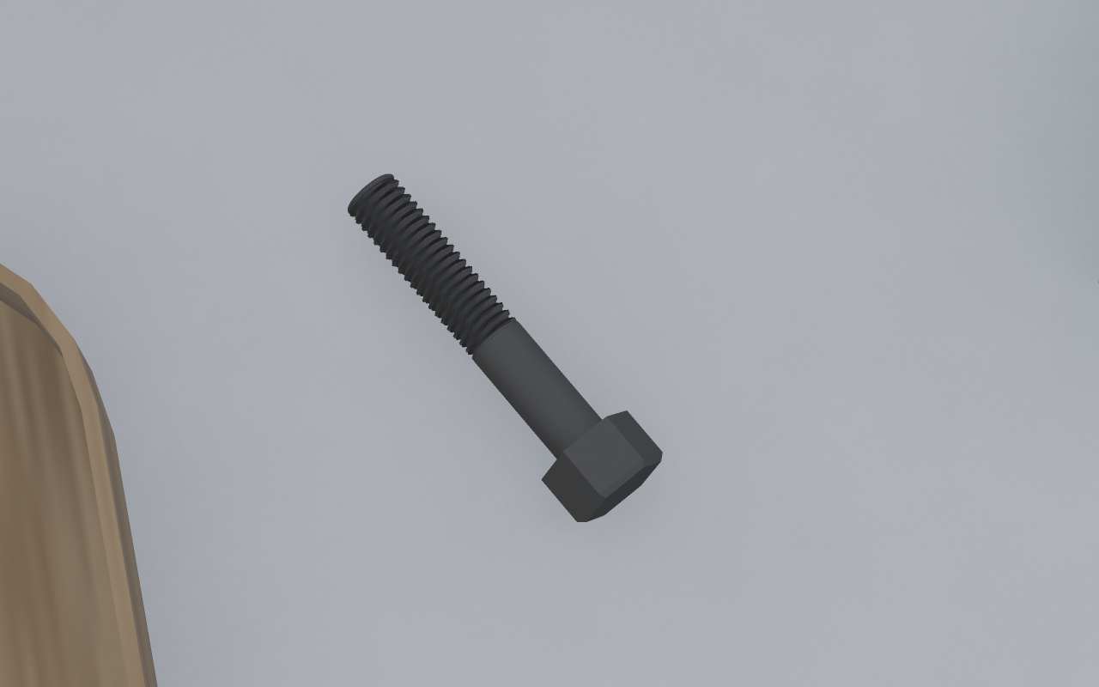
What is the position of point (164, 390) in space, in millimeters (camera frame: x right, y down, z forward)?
(-63, 8, 518)

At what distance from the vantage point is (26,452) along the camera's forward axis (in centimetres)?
51.3

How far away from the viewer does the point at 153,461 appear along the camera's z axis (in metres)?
0.515

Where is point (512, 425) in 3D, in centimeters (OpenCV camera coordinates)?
(-0.6, 1.3, 51.7)

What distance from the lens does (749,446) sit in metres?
0.516

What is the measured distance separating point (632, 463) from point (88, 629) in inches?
3.59

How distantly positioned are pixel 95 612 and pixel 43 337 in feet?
0.153

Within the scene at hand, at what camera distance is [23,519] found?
510 millimetres

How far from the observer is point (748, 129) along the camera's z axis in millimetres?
530

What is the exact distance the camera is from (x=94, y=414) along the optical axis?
1.627ft

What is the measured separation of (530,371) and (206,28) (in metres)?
0.085

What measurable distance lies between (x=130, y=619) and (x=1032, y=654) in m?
0.144

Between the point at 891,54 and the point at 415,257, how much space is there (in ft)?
0.294

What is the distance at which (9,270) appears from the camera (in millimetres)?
502

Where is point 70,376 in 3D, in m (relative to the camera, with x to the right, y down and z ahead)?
(-0.076, 0.005, 0.497)

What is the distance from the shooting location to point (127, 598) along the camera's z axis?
488 millimetres

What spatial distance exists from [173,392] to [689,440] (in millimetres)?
85

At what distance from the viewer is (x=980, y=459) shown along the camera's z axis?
51.6cm
